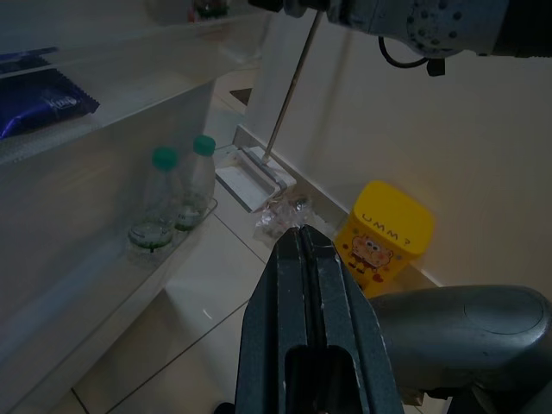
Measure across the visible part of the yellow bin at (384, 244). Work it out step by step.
True span ≈ 17.3 cm
Edge pixels: (348, 220), (409, 261)
Span in pixels = √((409 − 348)² + (261 − 220)²) = 73 px
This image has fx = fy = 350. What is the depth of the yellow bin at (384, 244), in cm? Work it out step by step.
Distance from the camera = focal length × true span ÷ span in pixels = 350 × 17.3 ÷ 73 = 82.9 cm
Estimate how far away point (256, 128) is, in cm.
105.4
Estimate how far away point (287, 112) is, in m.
1.004
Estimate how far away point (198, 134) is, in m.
0.446
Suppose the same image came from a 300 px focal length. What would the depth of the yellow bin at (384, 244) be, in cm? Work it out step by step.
Distance from the camera = focal length × true span ÷ span in pixels = 300 × 17.3 ÷ 73 = 71.1 cm
